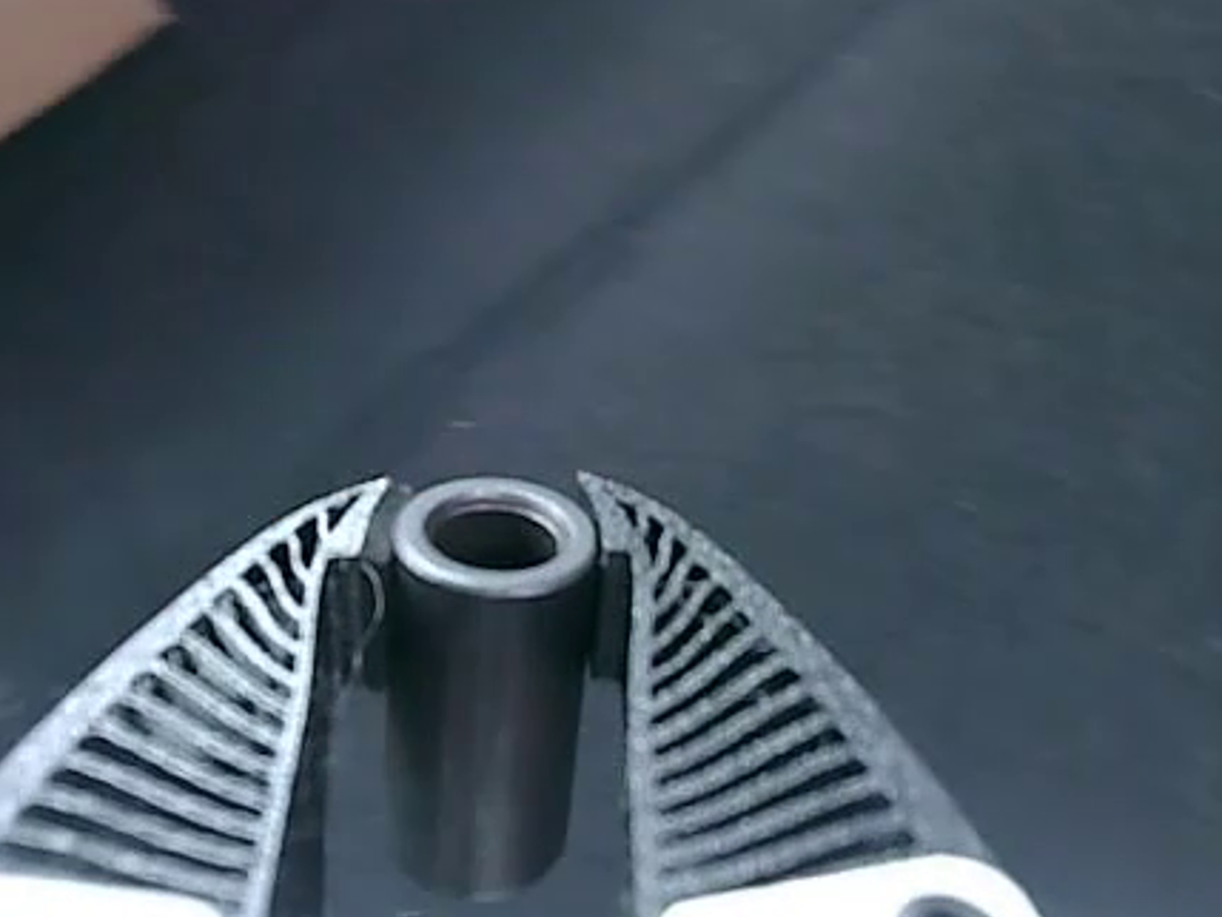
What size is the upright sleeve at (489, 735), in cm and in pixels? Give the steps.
Actual size ≈ 4.2 cm
Edge pixels: (483, 898), (499, 480)
Apparent size = √((499 − 483)² + (898 − 480)²) = 418 px
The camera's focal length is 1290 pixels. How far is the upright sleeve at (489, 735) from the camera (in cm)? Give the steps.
Distance from the camera = focal length × actual size / apparent size = 1290 × 4.2 / 418 = 13.0 cm
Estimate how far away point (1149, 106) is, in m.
0.32
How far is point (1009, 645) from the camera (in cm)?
24.5
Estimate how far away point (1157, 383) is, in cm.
27.2
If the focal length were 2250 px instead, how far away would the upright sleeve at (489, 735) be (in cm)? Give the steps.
Distance from the camera = focal length × actual size / apparent size = 2250 × 4.2 / 418 = 22.6 cm
